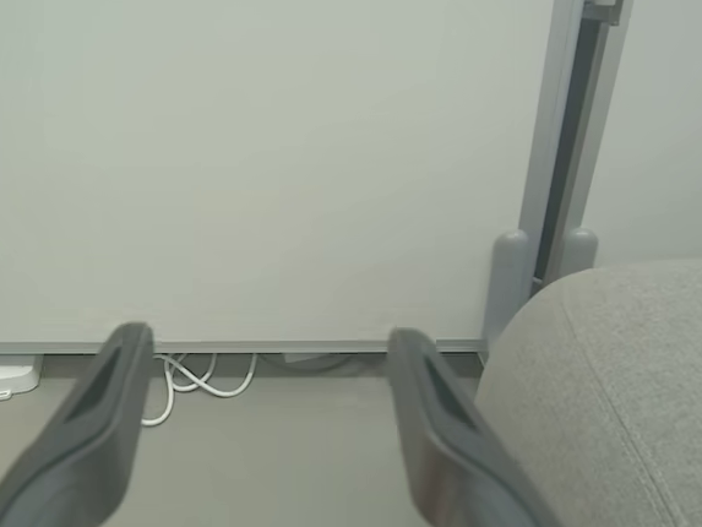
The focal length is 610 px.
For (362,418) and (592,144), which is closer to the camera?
(592,144)

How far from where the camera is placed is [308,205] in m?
0.734

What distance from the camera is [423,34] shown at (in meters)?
0.652

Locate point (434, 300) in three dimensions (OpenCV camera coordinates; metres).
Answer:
(0.106, 0.050, 0.802)

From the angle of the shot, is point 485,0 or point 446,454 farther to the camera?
point 485,0

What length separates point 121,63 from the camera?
0.647 m

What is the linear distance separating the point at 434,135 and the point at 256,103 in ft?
0.662

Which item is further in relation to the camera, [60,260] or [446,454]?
[60,260]

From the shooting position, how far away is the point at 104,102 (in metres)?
0.665

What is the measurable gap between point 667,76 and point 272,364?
0.612m

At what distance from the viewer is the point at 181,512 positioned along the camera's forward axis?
0.659 m

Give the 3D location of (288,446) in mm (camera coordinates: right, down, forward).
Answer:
(-81, 237, 758)

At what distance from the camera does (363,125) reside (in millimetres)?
692

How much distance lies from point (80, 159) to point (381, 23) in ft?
1.236

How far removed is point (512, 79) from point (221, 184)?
34.2 centimetres

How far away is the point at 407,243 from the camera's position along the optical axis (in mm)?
761

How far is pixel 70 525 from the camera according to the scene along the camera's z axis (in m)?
0.069

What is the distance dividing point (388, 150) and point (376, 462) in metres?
0.377

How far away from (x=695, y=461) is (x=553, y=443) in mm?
83

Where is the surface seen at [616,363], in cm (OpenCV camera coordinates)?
(15.2, 5.8, 36.2)

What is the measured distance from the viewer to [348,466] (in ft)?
2.398

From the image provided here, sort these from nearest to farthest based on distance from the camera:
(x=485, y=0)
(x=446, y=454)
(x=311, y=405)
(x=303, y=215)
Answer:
(x=446, y=454) < (x=485, y=0) < (x=303, y=215) < (x=311, y=405)

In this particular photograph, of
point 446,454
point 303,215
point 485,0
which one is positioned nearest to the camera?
point 446,454
